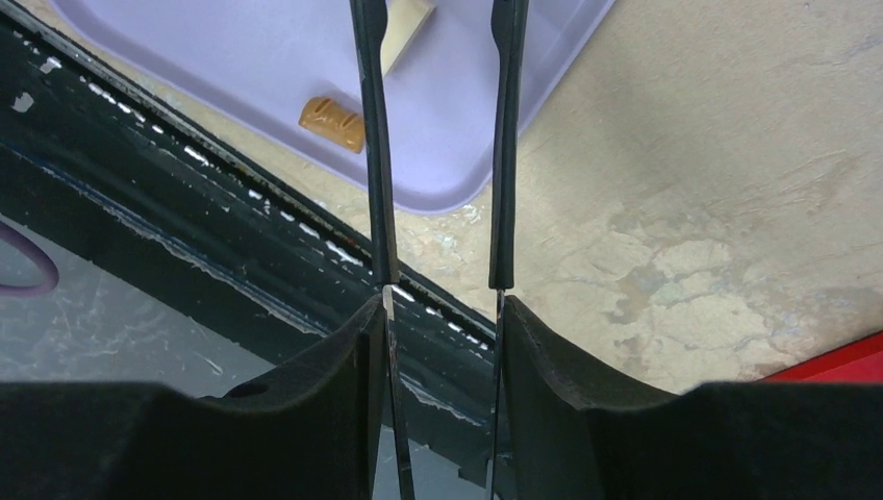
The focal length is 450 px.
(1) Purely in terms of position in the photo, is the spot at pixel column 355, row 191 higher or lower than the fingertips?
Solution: The spot at pixel column 355, row 191 is higher in the photo.
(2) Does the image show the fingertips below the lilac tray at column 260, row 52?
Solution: Yes.
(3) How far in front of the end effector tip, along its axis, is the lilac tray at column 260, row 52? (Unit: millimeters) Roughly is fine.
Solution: To be level with the lilac tray at column 260, row 52, the gripper must still advance 127 mm.
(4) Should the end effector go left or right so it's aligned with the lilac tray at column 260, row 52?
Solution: In the photo, the lilac tray at column 260, row 52 is found to the left of the gripper.
